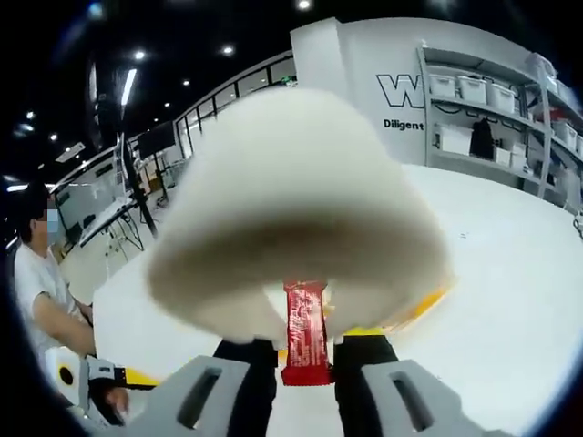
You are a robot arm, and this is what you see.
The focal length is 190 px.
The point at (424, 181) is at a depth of 0.585 metres.
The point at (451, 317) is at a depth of 0.173 metres.
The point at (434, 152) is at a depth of 1.445 metres.
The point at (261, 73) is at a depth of 2.745 metres.
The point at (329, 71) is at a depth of 1.767 metres.
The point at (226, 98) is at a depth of 3.436 metres.
